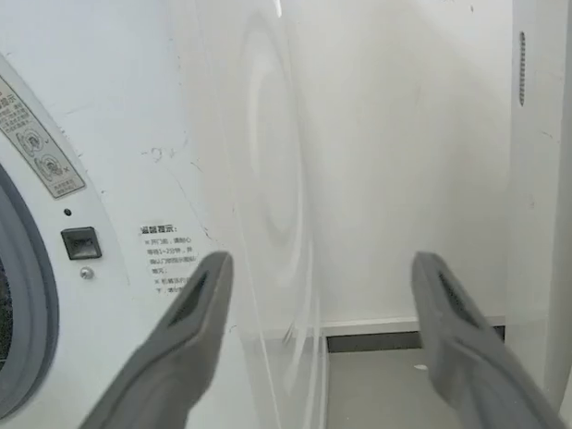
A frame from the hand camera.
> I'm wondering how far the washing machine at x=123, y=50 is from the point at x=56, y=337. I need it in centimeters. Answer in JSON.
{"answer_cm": 22.6}
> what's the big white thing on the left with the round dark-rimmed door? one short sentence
It looks like a front-loading washing machine.
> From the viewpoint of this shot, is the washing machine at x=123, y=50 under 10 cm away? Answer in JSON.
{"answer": false}
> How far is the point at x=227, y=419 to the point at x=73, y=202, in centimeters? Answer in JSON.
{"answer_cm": 18.4}
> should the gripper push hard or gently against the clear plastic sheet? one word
Gently
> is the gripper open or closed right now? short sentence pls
The gripper is open.
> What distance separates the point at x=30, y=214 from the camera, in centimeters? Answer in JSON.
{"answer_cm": 31.3}
